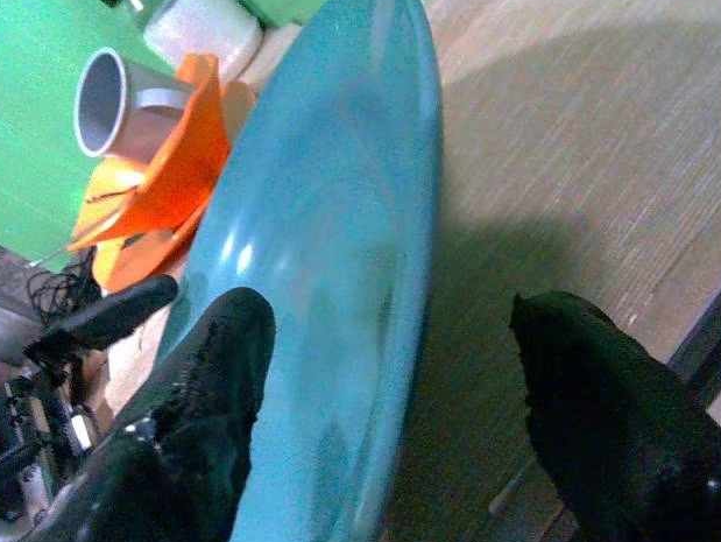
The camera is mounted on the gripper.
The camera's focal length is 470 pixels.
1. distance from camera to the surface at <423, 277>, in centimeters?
Roughly 6.5 cm from the viewpoint.
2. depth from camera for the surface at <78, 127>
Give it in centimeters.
Somewhere near 37.5 cm.
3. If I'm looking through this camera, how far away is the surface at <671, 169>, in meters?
0.134 m.
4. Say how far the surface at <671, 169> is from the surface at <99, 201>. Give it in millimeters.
Estimated: 424 mm.
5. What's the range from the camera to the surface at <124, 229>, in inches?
That's 12.6 in.
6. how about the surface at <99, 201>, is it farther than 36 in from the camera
No.
